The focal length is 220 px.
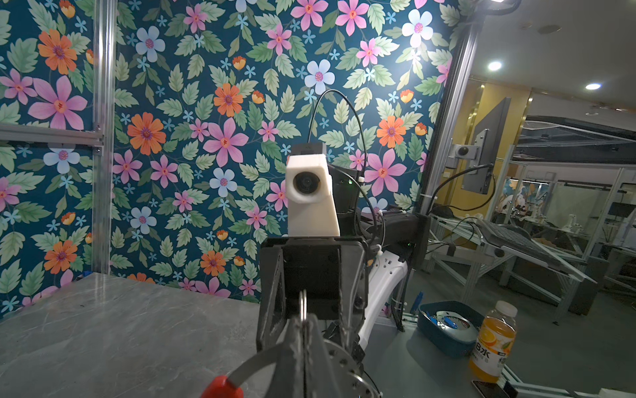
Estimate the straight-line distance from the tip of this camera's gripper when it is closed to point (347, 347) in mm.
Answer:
49

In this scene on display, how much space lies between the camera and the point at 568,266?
47.3 cm

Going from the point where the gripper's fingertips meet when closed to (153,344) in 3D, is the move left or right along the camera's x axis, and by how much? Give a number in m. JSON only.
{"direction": "left", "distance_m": 0.349}

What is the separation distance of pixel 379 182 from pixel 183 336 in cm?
66.9

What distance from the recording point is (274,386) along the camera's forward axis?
0.201 ft

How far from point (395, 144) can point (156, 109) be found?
0.744 metres

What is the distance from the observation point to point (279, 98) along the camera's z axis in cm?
67.1

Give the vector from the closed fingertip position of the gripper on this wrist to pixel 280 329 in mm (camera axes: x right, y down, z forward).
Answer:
(-18, 42, 78)

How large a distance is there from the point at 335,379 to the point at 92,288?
2.839 ft

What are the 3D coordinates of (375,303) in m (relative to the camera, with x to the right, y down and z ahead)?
(0.142, 0.192, 0.446)

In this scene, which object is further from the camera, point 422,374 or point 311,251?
point 422,374

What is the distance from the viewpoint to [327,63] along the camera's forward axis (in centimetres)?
65.2

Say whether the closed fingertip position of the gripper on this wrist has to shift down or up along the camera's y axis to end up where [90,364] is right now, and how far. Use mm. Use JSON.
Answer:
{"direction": "down", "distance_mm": 256}

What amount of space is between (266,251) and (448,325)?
0.796m

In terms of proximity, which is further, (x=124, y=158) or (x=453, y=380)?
(x=124, y=158)

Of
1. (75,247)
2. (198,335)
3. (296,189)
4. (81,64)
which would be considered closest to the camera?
(296,189)

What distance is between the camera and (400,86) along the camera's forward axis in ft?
2.155

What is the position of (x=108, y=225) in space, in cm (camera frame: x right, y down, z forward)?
(-65.3, 7.4, 74.0)

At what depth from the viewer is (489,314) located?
23.15 inches

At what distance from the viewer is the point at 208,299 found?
69.0 cm

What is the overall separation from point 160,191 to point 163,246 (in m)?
0.176

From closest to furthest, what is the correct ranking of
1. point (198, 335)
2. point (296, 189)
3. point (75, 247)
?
1. point (296, 189)
2. point (198, 335)
3. point (75, 247)

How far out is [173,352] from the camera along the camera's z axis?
50.3cm

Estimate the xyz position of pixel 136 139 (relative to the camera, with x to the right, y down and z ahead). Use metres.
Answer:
(-0.529, -0.183, 0.699)

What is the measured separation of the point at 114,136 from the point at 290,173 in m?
0.803

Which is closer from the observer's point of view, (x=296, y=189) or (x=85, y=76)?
(x=296, y=189)

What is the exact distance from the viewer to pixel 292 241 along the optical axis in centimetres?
21.3
